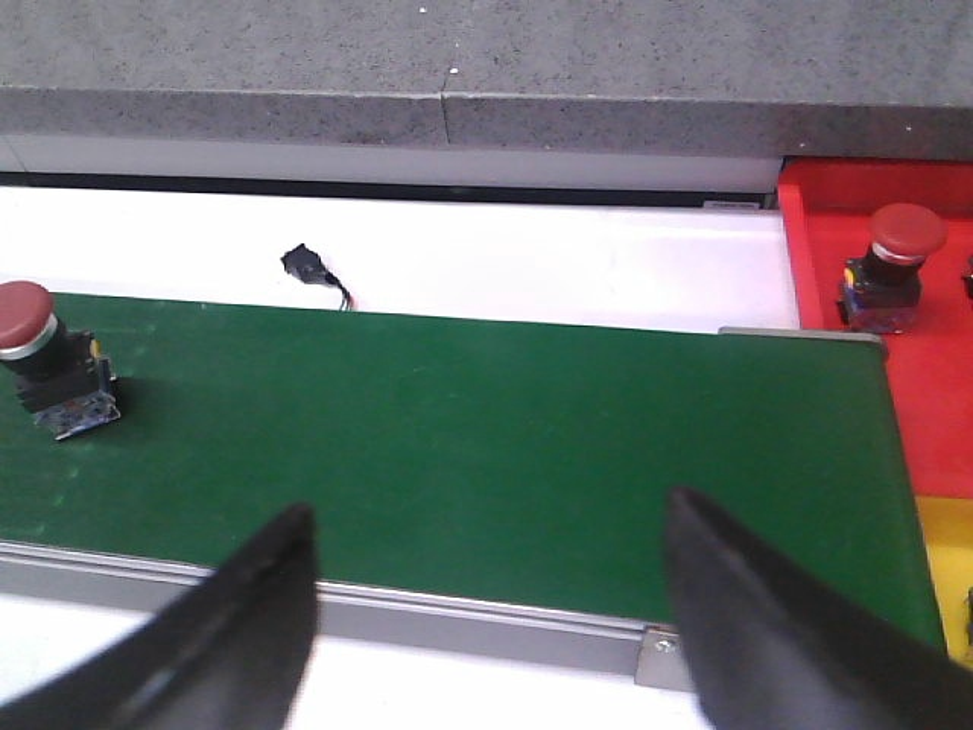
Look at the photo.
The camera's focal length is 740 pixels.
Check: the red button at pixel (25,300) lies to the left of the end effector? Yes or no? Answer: yes
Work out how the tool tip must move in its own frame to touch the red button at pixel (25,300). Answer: left 19.8 centimeters, down 2.3 centimeters, forward 21.4 centimeters
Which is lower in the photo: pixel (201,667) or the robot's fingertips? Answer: pixel (201,667)
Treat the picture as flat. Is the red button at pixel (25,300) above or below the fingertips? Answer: above
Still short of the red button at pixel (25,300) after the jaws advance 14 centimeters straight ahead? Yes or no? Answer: yes
